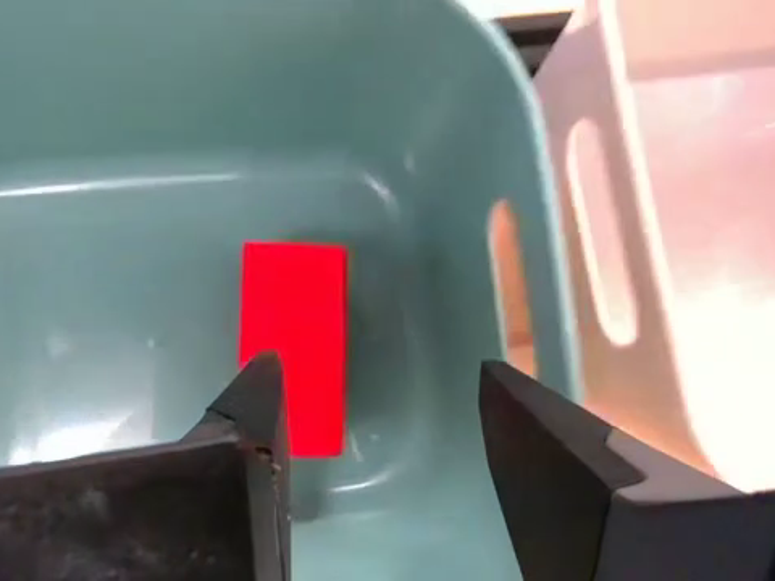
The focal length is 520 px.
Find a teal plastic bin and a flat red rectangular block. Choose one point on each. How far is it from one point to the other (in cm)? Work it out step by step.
Teal plastic bin: at (57, 97), depth ~ 13.6 cm
Flat red rectangular block: at (293, 346), depth ~ 14.7 cm
Difference in the image plane ~ 8.9 cm
Depth difference = 14.7 - 13.6 = 1.1 cm
Straight-line distance = sqrt(difference in the image plane**2 + depth difference**2) = sqrt(8.9**2 + 1.1**2) = 9.0 cm
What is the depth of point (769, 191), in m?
0.208
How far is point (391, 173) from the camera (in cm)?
17.9
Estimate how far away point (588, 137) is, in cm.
13.6
